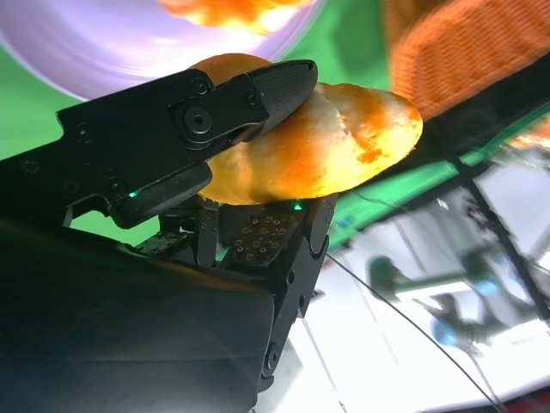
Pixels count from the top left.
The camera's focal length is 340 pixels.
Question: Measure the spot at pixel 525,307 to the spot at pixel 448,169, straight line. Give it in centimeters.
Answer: 91

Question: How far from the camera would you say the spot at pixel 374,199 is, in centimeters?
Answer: 80

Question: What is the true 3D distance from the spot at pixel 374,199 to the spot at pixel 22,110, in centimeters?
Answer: 70

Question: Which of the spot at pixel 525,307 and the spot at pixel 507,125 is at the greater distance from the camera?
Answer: spot at pixel 525,307

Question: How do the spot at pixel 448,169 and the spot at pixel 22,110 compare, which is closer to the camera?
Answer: spot at pixel 22,110

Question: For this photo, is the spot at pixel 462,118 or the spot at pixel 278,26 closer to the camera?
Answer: spot at pixel 278,26

